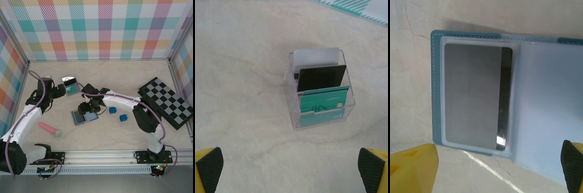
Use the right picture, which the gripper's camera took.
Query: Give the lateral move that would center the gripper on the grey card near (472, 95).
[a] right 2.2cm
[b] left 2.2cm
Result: b
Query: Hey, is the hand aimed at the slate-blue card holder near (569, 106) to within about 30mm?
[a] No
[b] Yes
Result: a
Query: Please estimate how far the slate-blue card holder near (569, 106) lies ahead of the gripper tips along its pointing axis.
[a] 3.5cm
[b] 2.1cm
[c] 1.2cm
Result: a
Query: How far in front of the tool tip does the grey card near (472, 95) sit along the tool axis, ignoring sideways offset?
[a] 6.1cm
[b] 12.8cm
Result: a
